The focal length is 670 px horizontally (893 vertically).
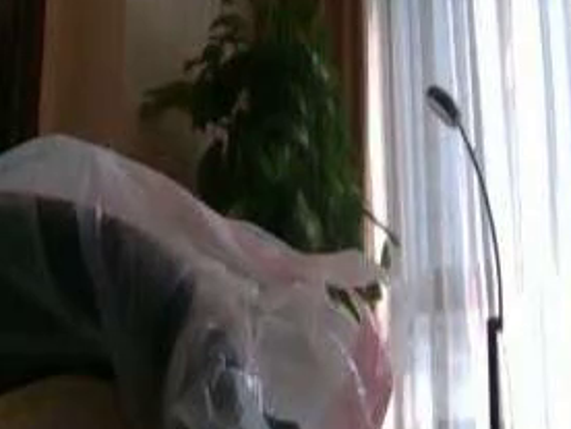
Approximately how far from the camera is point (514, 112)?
8.503ft

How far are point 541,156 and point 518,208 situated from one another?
6.14 inches

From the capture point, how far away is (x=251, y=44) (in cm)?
227.6

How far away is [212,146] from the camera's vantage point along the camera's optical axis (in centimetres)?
237.1

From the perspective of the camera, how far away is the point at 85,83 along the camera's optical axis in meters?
2.44

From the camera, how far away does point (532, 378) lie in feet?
7.89

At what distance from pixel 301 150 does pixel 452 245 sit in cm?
79.8

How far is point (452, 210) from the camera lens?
8.752 ft

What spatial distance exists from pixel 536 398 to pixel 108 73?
67.32 inches

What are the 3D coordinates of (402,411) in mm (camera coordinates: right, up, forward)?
(426, -553, 2582)

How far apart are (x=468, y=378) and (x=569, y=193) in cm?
59.4

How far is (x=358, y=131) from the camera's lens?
9.356 feet

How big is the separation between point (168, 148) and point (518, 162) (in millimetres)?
1279

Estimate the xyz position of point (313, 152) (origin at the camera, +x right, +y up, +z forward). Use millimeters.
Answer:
(81, 148, 2181)

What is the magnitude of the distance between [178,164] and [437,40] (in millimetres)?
1120

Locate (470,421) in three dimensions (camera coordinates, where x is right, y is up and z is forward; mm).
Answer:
(653, -558, 2505)

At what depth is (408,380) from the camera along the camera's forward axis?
2614mm

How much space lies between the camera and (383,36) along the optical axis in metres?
2.94
